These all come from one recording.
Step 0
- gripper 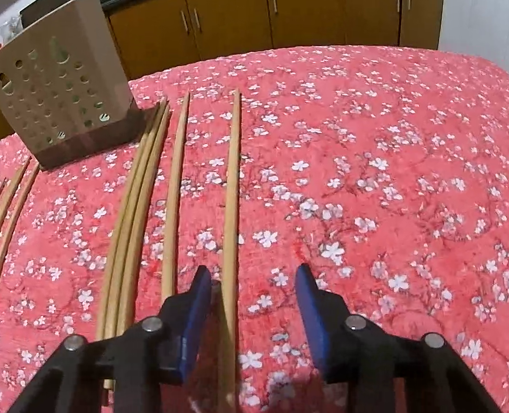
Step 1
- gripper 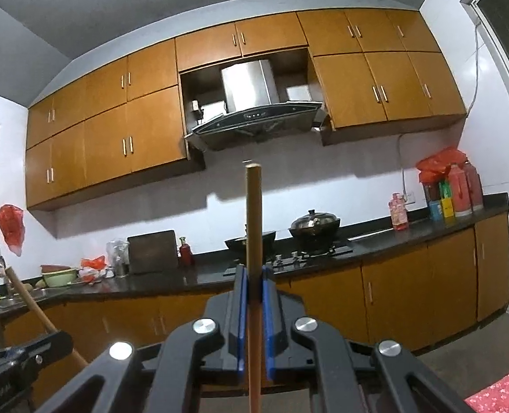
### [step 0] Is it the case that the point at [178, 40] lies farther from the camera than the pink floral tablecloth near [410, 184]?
yep

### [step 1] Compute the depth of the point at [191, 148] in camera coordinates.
1699 mm

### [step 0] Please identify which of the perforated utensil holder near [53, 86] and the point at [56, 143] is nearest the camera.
the perforated utensil holder near [53, 86]

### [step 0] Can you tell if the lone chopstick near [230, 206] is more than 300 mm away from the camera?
nope

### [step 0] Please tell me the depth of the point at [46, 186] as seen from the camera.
210 mm

